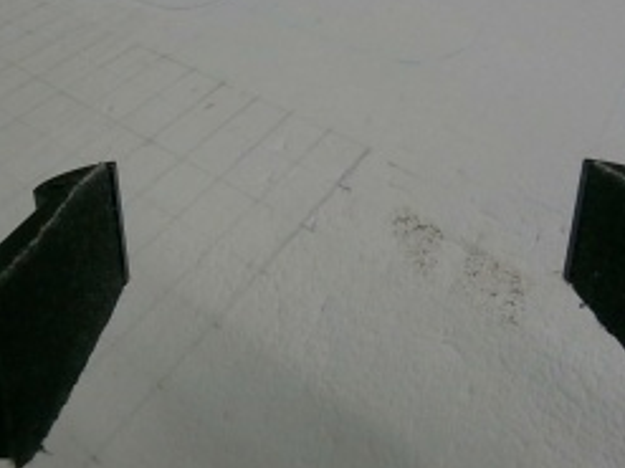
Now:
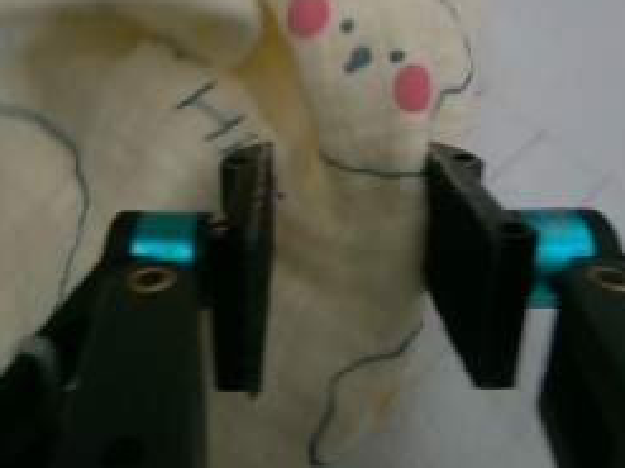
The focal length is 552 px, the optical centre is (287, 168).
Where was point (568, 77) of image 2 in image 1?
[272, 69]
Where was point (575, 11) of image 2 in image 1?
[281, 37]
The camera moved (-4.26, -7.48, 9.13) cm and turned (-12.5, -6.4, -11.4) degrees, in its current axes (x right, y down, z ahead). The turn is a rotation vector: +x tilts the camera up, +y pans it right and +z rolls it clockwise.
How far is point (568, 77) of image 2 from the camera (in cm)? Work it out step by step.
Match in image 1: (272, 69)
Lens distortion: small
Without the rotation = (272, 69) rotated by (12.5, 6.4, 11.4) degrees = (369, -57)
Parallax in x = 369 - 568 = -199 px
Pixels from centre = 369 - 287 = 82 px
Depth = (focal length * move right - pixels from centre * move ahead) / parallax = (552 * (-4.26) - 82 * 9.13) / (-199) = (-2351.52 - 748.66) / (-199) = -3100.18 / (-199) = 15.6 cm
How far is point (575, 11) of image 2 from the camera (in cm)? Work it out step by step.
Match in image 1: (281, 37)
Lens distortion: small
Without the rotation = (281, 37) rotated by (12.5, 6.4, 11.4) degrees = (386, -92)
Parallax in x = 386 - 575 = -189 px
Pixels from centre = 386 - 287 = 99 px
Depth = (focal length * move right - pixels from centre * move ahead) / parallax = (552 * (-4.26) - 99 * 9.13) / (-189) = (-2351.52 - 903.87) / (-189) = -3255.39 / (-189) = 17.2 cm
